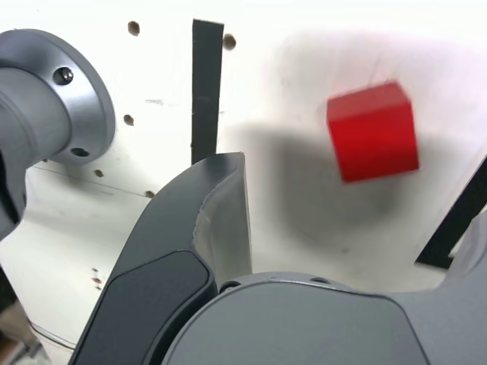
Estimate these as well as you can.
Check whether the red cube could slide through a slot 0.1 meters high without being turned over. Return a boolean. true
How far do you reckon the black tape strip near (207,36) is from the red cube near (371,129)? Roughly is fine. about 0.11 meters
